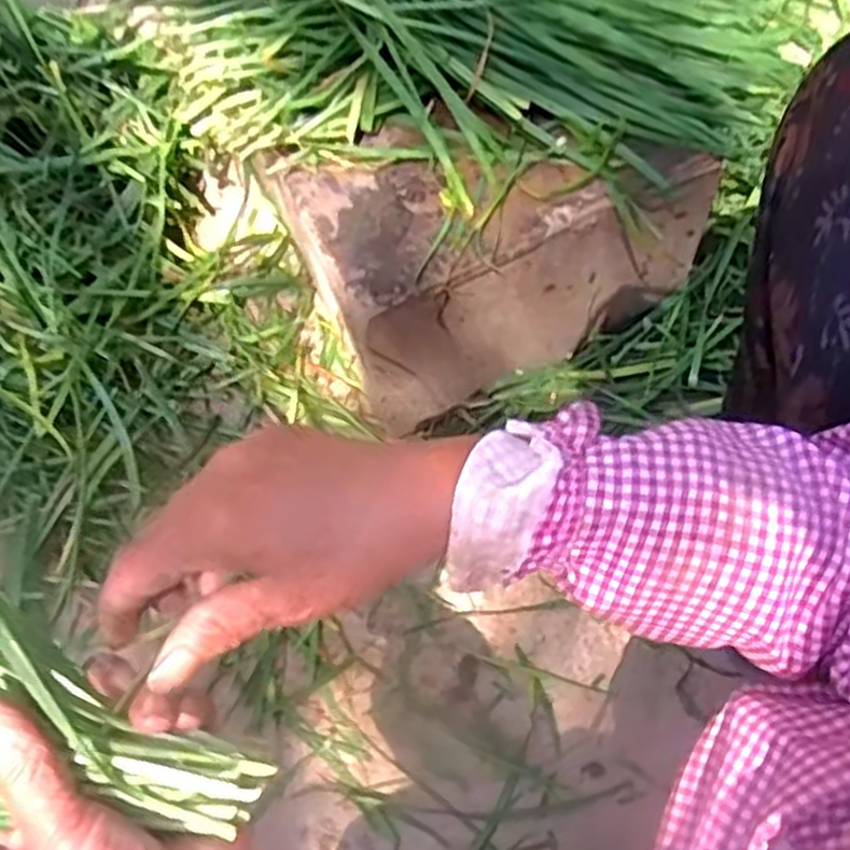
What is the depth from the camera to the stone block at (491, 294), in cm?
65.3
